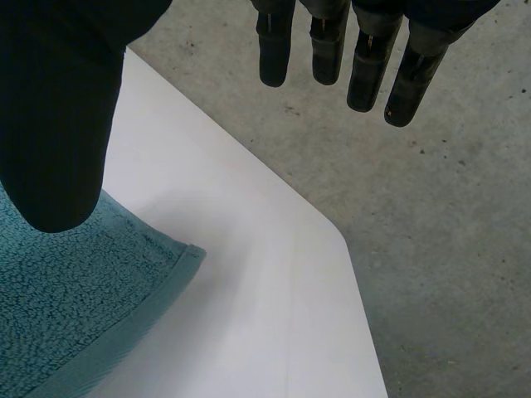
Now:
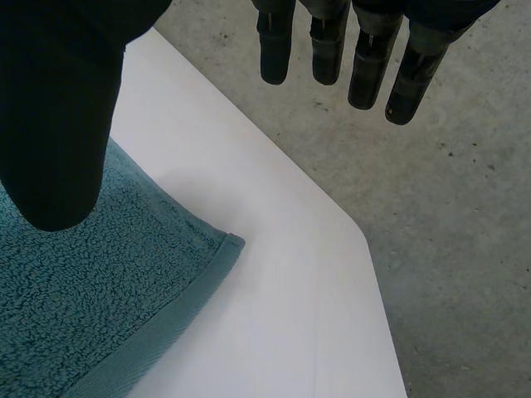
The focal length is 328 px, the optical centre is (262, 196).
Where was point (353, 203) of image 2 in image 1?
[330, 205]
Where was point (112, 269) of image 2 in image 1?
[51, 292]
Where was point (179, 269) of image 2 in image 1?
[132, 285]
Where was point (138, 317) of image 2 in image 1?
[77, 341]
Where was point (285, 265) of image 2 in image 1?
[256, 273]
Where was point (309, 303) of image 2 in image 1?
[281, 310]
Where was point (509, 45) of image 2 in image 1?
[468, 43]
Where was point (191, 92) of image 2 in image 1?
[158, 102]
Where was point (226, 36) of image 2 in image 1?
[192, 45]
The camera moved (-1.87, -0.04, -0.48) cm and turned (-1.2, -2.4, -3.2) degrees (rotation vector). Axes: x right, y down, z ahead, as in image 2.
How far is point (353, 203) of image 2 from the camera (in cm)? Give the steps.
Match in image 1: (330, 205)
Lens distortion: small
Corrected for the turn = (330, 205) rotated by (1.2, 2.4, 3.2) degrees = (344, 202)
Shift in x = 344 - 353 = -9 px, too small to triangulate
Depth by eye ≈ 63.8 cm
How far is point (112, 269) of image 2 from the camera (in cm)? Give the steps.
Match in image 1: (51, 292)
Lens distortion: small
Corrected for the turn = (51, 292) rotated by (1.2, 2.4, 3.2) degrees = (66, 271)
Shift in x = 66 - 112 = -46 px
Pixels from centre = 66 - 262 = -196 px
Depth = (focal length × move right - pixels from centre × move ahead) / shift = (328 × (-1.87) - (-196) × (-0.48)) / (-46) = (-613.36 - 94.08) / (-46) = -707.44 / (-46) = 15.4 cm
